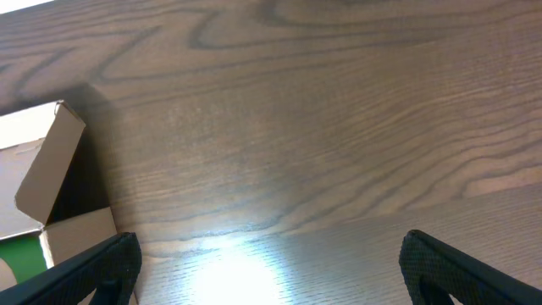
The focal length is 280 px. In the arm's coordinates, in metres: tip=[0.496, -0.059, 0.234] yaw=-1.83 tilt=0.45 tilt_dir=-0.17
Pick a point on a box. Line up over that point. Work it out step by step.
Box: at (40, 124)
Spot straight below the gripper: (277, 183)
Offset right in the picture ≈ -0.268 m
Offset up in the picture ≈ 0.067 m
Picture right, in the arm's axes = (cos(yaw), sin(yaw)) = (cos(-1.83), sin(-1.83)) = (-0.256, -0.967)
Picture up, in the arm's axes = (-sin(yaw), cos(yaw)) = (0.967, -0.256)
Move = offset right × picture right + offset up × picture up = -0.268 × (-0.256, -0.967) + 0.067 × (0.967, -0.256) = (0.133, 0.242) m
New position = tip + move = (0.496, -0.059) + (0.133, 0.242) = (0.629, 0.183) m
Distance to move = √(0.133² + 0.242²) = 0.276 m
Lined up before the move (within 0.02 m)? 0.276 ≥ 0.02, so no
